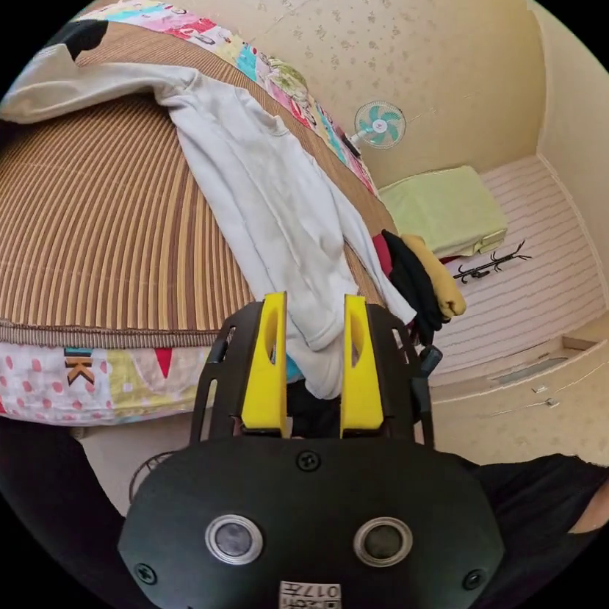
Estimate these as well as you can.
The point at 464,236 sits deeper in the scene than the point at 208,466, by 1.9 m.
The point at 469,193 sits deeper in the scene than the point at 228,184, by 1.6 m.
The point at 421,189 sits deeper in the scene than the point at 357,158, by 0.6 m.
